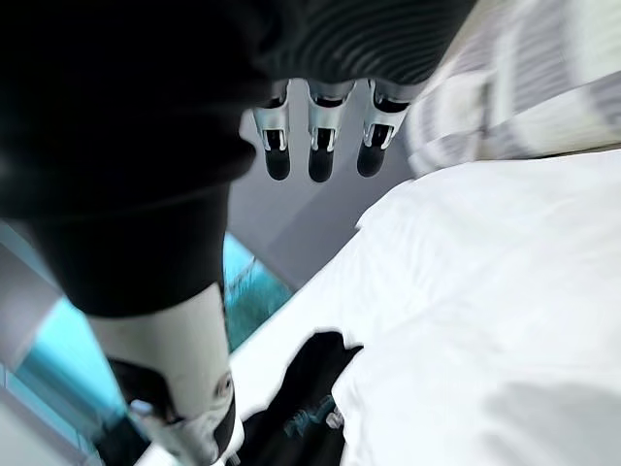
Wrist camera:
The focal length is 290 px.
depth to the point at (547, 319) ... 0.245 m.
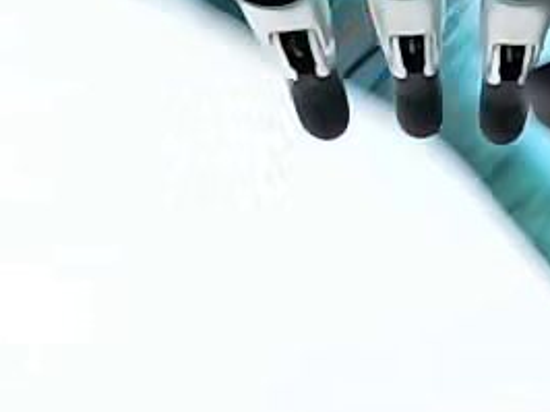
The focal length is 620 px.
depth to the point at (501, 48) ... 0.152 m.
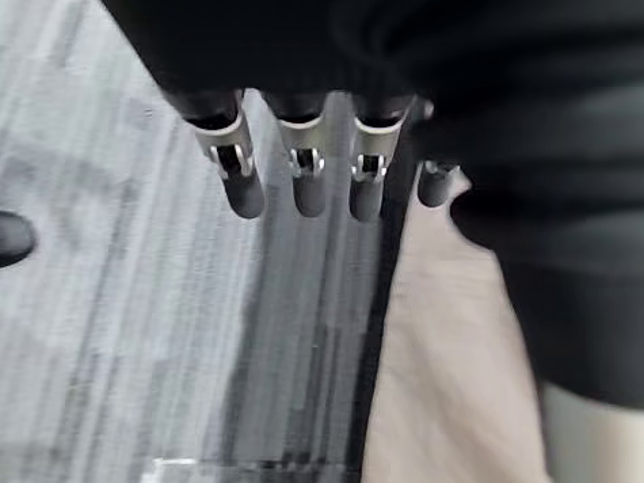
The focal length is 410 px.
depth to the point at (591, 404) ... 0.065 m.
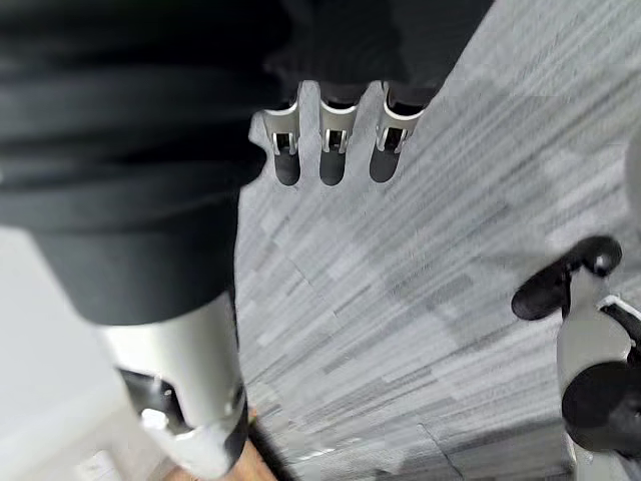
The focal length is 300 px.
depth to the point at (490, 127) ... 0.499 m.
